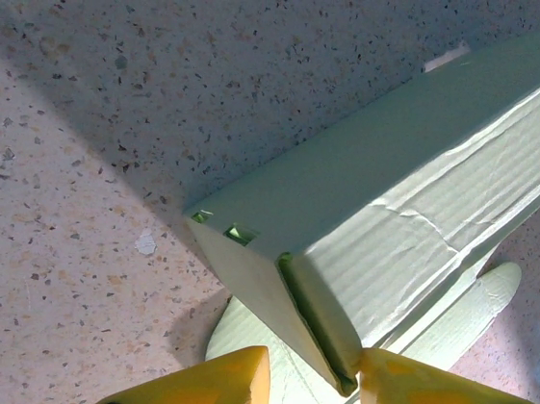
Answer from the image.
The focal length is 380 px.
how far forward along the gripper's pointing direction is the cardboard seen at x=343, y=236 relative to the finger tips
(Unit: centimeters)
1.0 centimeters

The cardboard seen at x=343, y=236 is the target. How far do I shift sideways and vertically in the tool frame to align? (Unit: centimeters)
right: 0.7 centimeters, up: 3.2 centimeters

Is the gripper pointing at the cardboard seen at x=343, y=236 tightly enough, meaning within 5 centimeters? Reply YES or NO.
YES

